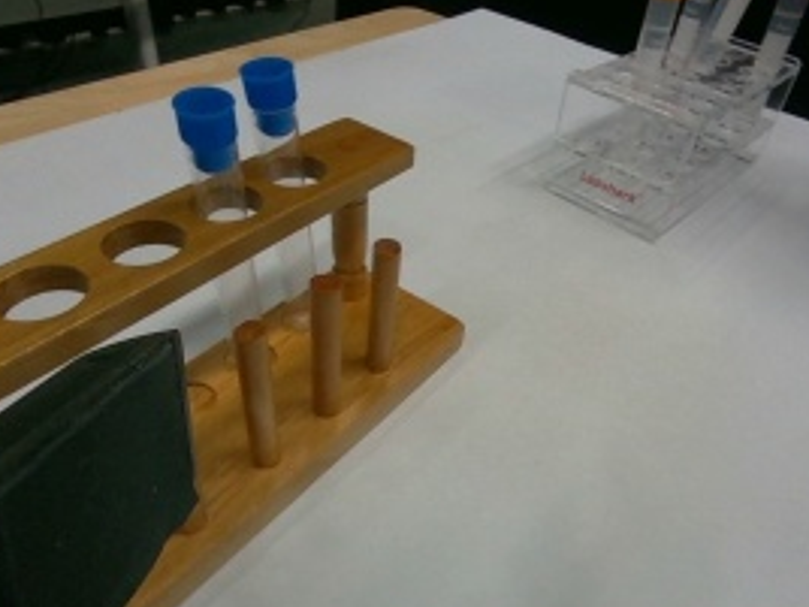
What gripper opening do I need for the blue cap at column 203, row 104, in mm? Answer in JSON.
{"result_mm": 14}

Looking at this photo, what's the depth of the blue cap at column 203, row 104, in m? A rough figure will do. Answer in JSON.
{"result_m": 0.18}

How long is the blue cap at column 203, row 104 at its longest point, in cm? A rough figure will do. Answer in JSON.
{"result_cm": 2}

